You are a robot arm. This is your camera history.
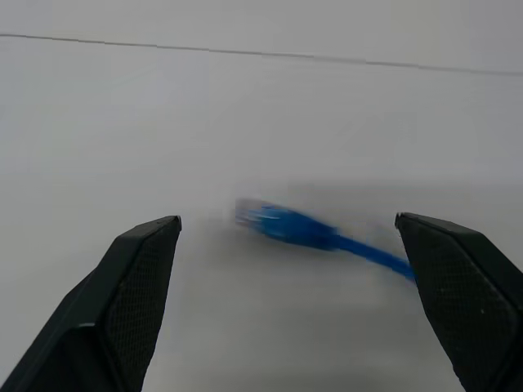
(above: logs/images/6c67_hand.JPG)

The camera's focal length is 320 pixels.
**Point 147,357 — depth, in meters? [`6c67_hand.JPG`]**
Roughly 0.072 metres.

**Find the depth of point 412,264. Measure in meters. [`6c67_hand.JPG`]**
Somewhere near 0.095 metres.

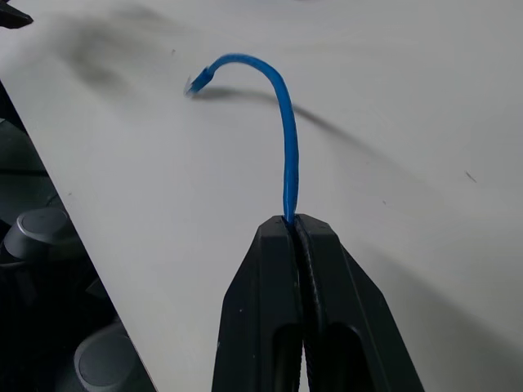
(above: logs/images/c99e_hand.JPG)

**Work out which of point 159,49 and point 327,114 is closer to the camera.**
It looks like point 327,114 is nearer.

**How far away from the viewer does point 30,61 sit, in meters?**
I'd estimate 0.387 metres.

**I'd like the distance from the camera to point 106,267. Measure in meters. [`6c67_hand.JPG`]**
About 0.066 metres.

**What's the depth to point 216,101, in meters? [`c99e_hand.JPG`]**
Close to 0.242 metres.

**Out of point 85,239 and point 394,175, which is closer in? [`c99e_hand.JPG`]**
Point 394,175, by the look of it.

